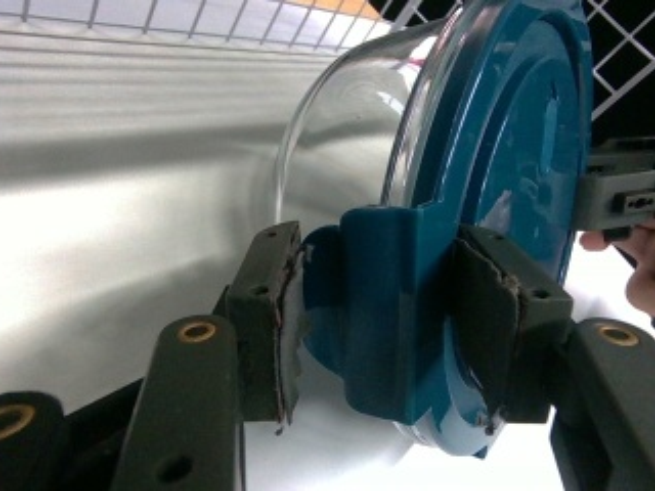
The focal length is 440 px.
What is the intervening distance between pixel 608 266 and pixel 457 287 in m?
0.398

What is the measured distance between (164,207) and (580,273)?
350 millimetres

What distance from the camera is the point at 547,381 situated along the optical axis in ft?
0.235

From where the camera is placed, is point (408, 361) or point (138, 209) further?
point (138, 209)

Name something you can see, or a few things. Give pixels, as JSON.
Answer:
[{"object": "clear glass wall", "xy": [344, 113]}]

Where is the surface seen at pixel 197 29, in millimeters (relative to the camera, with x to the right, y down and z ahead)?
(-70, -117, 239)

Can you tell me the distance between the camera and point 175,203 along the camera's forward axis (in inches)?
6.47

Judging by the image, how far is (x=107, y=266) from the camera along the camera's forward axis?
13.6 centimetres

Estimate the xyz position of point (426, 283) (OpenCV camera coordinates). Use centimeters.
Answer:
(2.1, 0.8, 9.3)

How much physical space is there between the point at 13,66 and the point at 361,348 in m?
0.162

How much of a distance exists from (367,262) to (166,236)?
8.9 cm

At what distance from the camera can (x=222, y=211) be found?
17.5cm

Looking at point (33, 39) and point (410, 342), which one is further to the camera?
point (33, 39)

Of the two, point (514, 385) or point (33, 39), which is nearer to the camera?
point (514, 385)

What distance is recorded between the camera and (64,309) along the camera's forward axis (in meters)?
0.123

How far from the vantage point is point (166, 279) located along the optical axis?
0.475 ft

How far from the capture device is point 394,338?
0.093 m

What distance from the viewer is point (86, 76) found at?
0.580 ft
